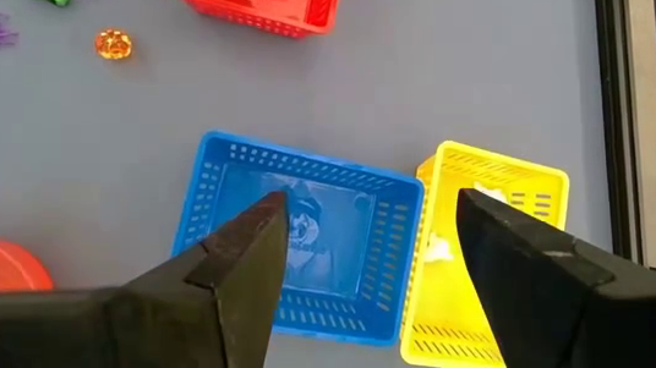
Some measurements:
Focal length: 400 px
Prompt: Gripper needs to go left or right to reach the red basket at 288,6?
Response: left

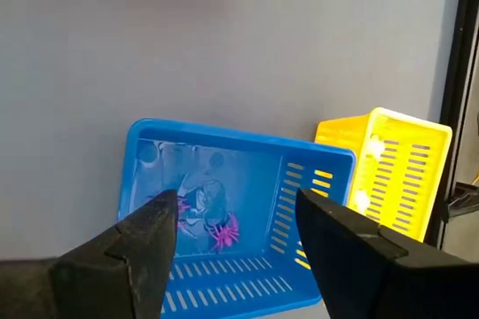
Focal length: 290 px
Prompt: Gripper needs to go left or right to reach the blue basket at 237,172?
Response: right

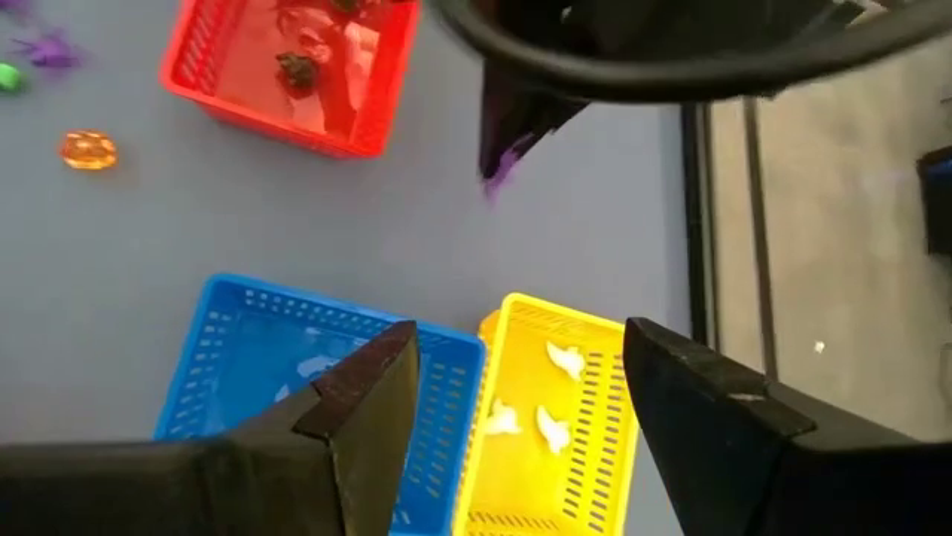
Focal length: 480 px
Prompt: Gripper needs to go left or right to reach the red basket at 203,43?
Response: left

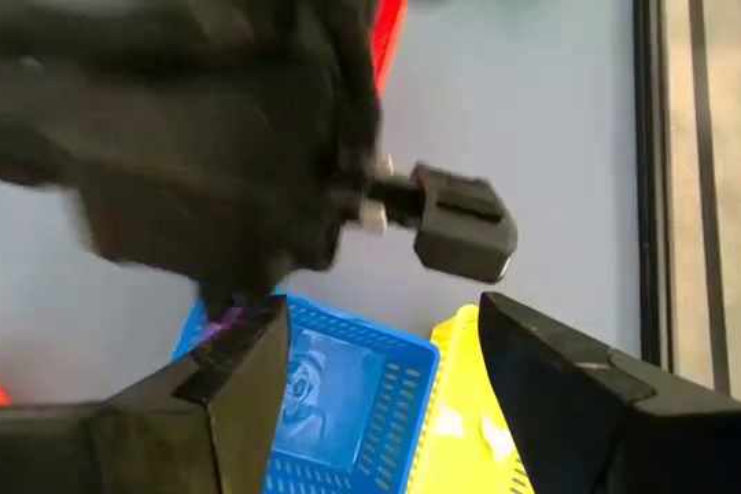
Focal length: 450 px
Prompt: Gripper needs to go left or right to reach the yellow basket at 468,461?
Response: right

